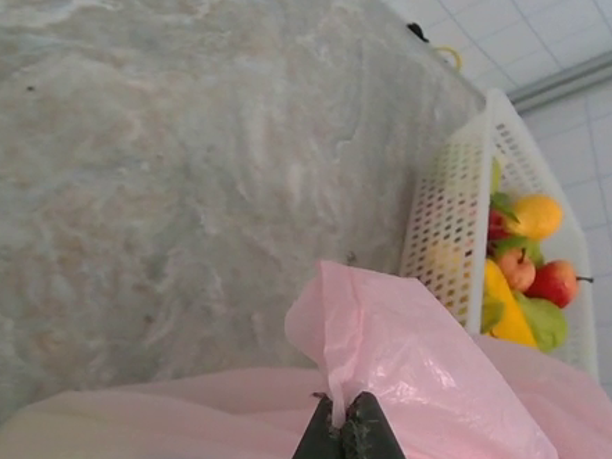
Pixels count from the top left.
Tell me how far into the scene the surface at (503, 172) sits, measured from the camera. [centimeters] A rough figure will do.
59
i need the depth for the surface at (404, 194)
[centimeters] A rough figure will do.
55
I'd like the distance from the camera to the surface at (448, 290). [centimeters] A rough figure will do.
41
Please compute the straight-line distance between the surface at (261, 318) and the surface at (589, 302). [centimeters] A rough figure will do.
41
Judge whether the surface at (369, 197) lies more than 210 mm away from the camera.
yes
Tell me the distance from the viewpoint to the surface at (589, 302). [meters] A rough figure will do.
0.58
